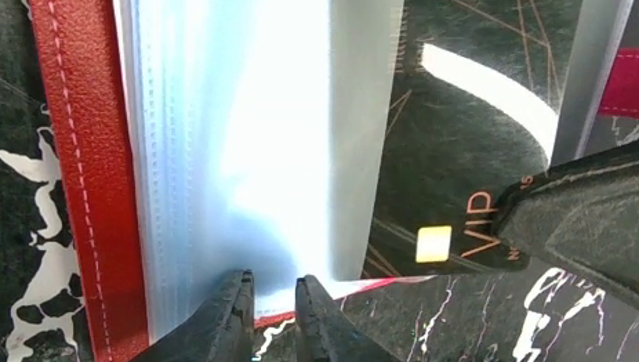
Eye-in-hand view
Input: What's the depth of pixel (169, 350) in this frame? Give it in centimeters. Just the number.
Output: 9.2
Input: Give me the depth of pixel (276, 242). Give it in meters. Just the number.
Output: 0.143
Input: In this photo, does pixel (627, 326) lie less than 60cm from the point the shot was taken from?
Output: Yep
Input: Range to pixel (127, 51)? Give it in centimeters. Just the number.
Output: 10.7
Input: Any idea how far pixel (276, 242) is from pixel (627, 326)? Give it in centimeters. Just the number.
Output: 23.6
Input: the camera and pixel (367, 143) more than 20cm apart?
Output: Nope
